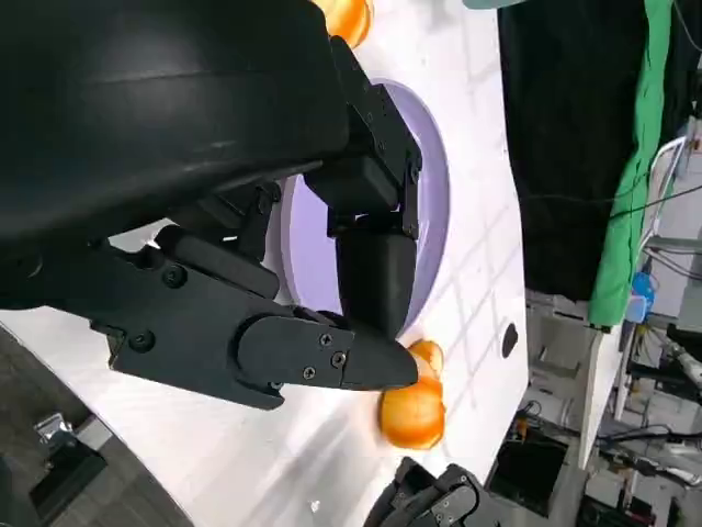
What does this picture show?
A black robot gripper is over a white table with a purple dish and some orange-brown, bun-like items, with a cluttered room in the background.
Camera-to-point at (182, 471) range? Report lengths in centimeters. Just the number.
24.4
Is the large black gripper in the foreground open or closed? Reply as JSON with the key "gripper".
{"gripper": "closed"}
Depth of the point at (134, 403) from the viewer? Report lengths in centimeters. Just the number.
21.5
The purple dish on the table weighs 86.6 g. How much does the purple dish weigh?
86.6 g
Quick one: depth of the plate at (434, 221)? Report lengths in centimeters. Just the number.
39.2
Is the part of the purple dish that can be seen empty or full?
The part of the purple dish that can be seen is empty.
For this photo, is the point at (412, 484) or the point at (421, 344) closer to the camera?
point at (412, 484)
